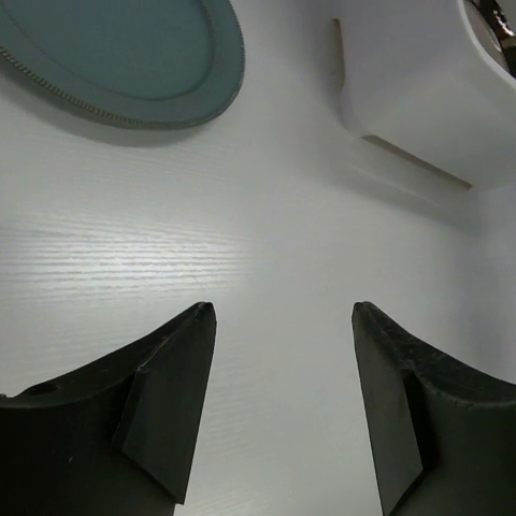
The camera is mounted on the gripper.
how far to the teal plate at <137, 63> from the fingertips
=> 26.4 centimetres
